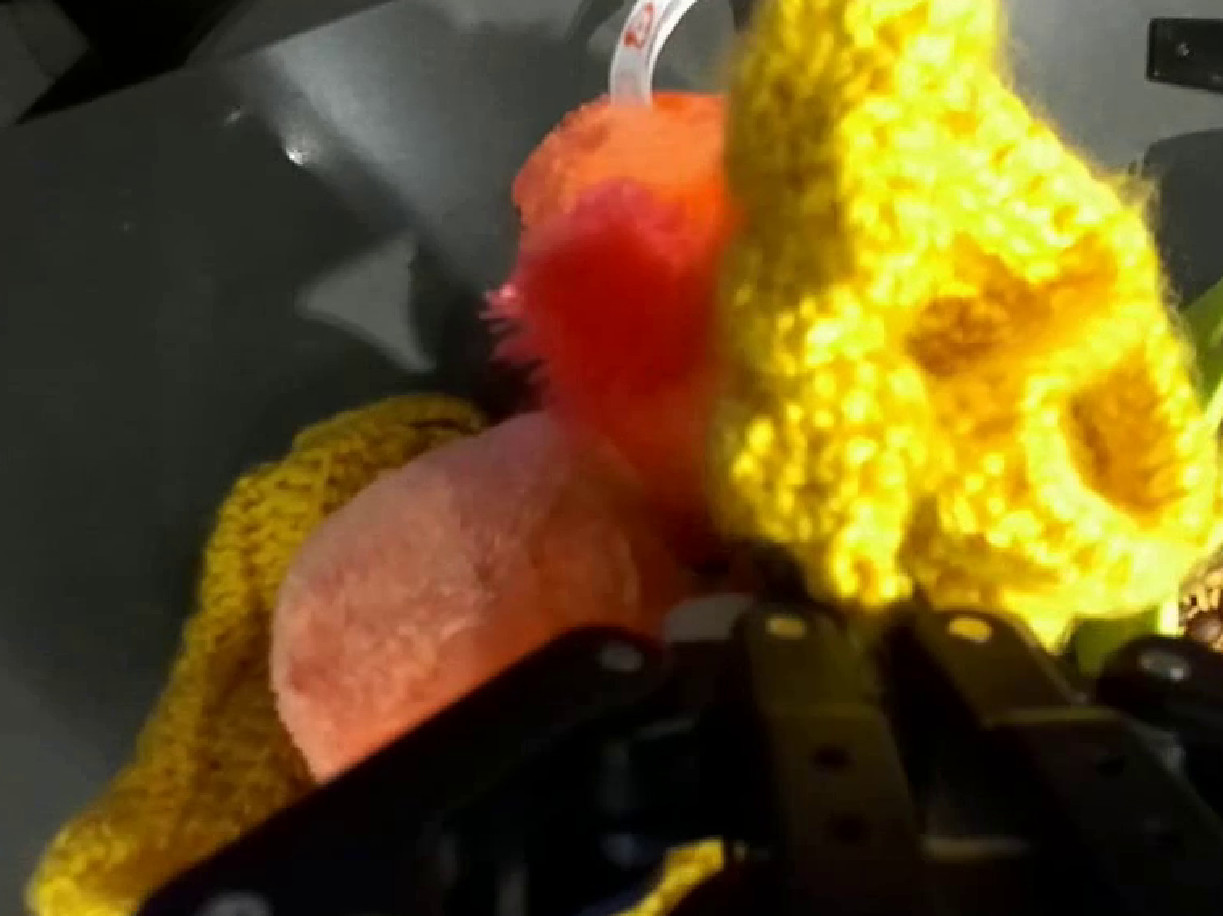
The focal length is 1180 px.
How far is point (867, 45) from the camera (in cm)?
13.6
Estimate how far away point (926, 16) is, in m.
0.135
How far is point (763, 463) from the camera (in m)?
0.136
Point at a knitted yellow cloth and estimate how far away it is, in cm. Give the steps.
Pixel: (964, 441)
Endpoints: (724, 281), (1165, 303)
Apparent size = √((1165 − 724)² + (303 − 281)²) = 442 px
Physical size ≈ 5.3 cm
Distance from the camera = focal length × physical size / apparent size = 1180 × 5.3 / 442 = 14.1 cm
